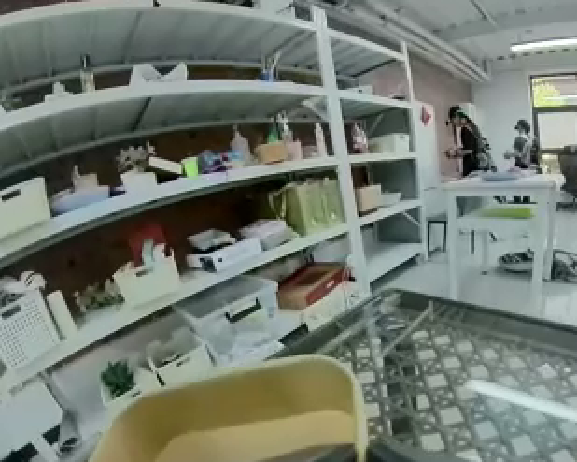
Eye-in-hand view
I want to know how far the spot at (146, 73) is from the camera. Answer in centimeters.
125.3 cm
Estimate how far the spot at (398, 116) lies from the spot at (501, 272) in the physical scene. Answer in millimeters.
1694 mm
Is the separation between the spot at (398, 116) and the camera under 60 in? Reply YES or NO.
NO
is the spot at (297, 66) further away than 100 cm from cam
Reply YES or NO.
YES
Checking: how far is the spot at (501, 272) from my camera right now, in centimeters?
186.8 cm
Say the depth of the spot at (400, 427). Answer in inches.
9.1 in
